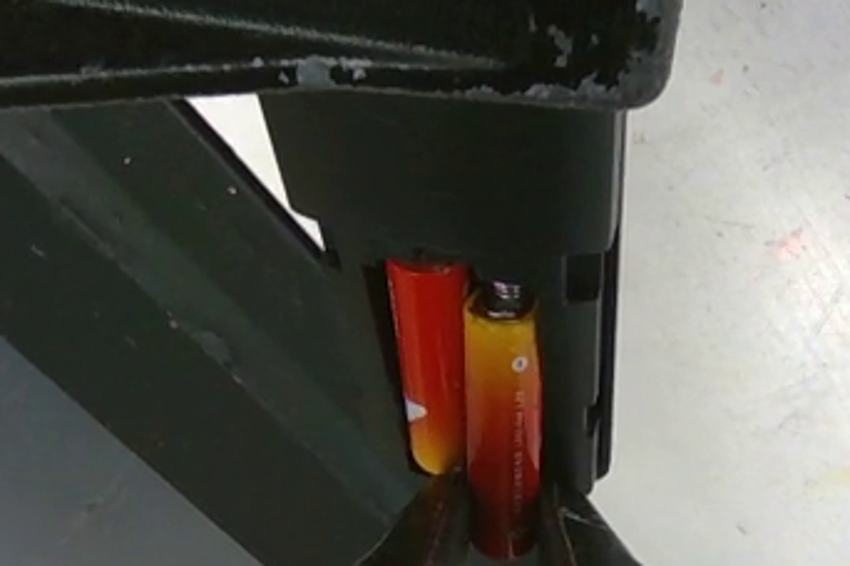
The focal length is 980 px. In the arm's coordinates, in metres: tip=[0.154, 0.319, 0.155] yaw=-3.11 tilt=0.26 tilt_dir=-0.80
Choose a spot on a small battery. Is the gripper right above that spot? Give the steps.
Small battery: pixel (500, 321)
Going straight down, the gripper lands at: (499, 492)
Gap right in the picture ≈ 0.002 m
Gap up in the picture ≈ 0.039 m
Picture right, in the arm's axes = (cos(yaw), sin(yaw)) = (cos(-3.11), sin(-3.11)) = (-1.000, -0.032)
Picture up, in the arm's axes = (-sin(yaw), cos(yaw)) = (0.032, -1.000)
Move = gap right * picture right + gap up * picture up = 0.002 * (-1.000, -0.032) + 0.039 * (0.032, -1.000) = (-0.001, -0.039) m
Target = tip + move = (0.154, 0.319) + (-0.001, -0.039) = (0.153, 0.280) m
Length of the move = sqrt((-0.001)^2 + (-0.039)^2) = 0.039 m
Lined up (within 0.02 m)? 0.039 >= 0.02, so no
